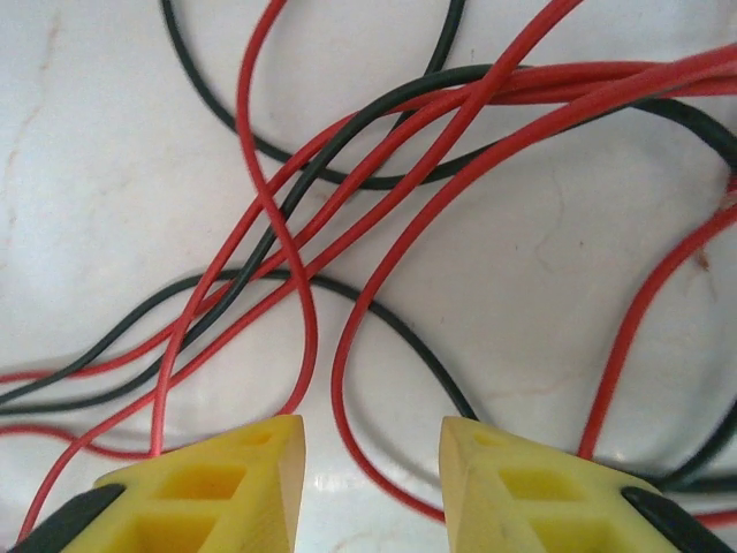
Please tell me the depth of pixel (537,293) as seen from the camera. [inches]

around 4in

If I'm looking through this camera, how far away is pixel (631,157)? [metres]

around 0.09m

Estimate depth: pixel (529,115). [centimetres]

around 10cm

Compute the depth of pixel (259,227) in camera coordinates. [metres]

around 0.13m

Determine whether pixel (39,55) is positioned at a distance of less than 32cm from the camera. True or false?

true

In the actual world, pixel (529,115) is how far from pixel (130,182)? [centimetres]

around 11cm

